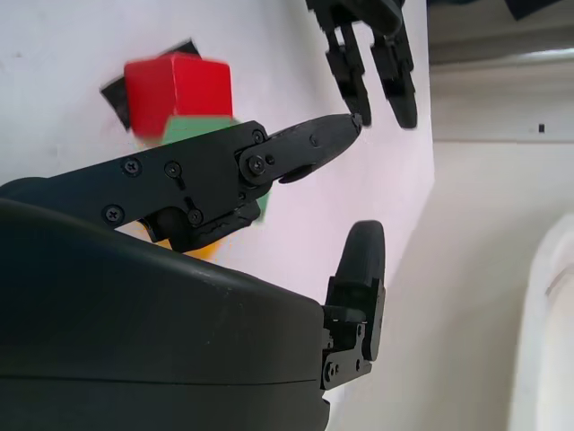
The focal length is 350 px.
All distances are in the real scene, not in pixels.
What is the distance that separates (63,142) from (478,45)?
7.698 feet

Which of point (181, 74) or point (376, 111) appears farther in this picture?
point (376, 111)

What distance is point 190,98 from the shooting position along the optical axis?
8.50 inches

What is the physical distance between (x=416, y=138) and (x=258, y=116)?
581 millimetres

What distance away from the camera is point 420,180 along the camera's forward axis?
904mm

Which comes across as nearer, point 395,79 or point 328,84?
point 395,79

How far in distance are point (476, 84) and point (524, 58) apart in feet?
0.872

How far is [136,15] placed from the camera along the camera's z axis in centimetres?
22.9

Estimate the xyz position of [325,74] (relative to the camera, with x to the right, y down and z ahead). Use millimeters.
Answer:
(38, -177, 442)

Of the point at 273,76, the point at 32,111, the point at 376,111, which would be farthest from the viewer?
the point at 376,111

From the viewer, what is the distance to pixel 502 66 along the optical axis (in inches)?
79.43

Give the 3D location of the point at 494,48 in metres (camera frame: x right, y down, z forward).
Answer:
(1.131, -0.945, 1.972)

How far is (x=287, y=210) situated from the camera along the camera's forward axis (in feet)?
1.351

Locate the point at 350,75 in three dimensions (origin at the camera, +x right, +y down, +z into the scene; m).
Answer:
(0.058, -0.146, 0.366)

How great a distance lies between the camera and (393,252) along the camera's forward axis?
796 mm

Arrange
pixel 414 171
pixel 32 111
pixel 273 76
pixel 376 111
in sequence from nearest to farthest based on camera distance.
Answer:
pixel 32 111 → pixel 273 76 → pixel 376 111 → pixel 414 171

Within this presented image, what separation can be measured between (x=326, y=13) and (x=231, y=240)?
22.5 cm

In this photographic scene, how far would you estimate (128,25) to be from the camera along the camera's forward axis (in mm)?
226

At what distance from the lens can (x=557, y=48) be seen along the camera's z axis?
1.838m

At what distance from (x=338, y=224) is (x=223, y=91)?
0.329m

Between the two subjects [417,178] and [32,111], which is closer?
[32,111]

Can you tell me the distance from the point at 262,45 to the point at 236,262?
21.2 cm

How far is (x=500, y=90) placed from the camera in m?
1.921
